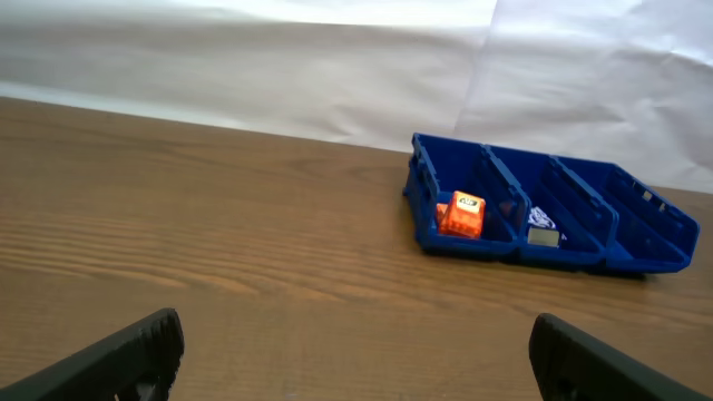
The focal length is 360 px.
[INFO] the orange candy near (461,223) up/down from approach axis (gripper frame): 11.9 cm down.
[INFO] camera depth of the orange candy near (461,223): 38.5 cm.
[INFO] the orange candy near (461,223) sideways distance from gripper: 10.3 cm to the right.
